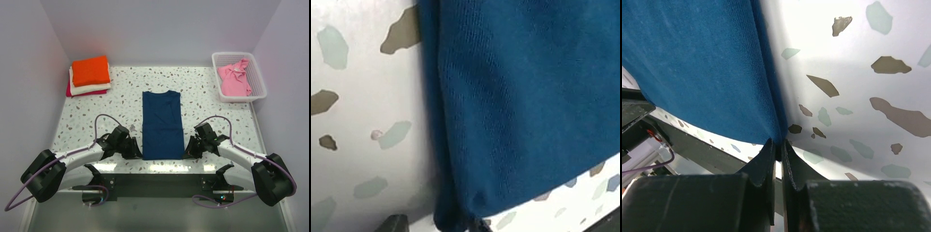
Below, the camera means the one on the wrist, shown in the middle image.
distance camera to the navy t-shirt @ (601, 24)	16.5 cm
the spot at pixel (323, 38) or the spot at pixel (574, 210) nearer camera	The spot at pixel (323, 38)
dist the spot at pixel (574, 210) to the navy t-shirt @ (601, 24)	10.6 cm
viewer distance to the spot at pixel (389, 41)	11.8 cm
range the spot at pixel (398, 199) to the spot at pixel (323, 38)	6.1 cm
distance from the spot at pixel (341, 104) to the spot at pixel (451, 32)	3.7 cm
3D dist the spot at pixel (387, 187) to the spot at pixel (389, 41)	4.7 cm
